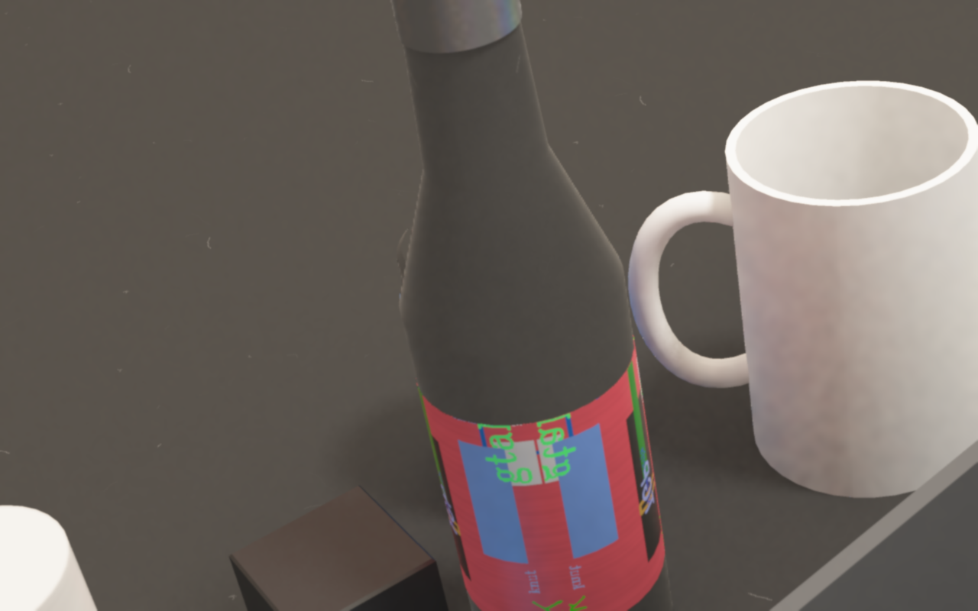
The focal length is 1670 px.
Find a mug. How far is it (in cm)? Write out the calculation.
Position in the image: (843, 283)
Endpoints: (803, 89), (803, 485)
Size in the image = 485 - 89 = 396 px
Physical size: about 13.2 cm
Depth = focal length * physical size / size in the image = 1670 * 13.2 / 396 = 55.7 cm
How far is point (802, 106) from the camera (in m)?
0.55
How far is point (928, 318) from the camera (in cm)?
51.6
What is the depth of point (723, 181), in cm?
73.4
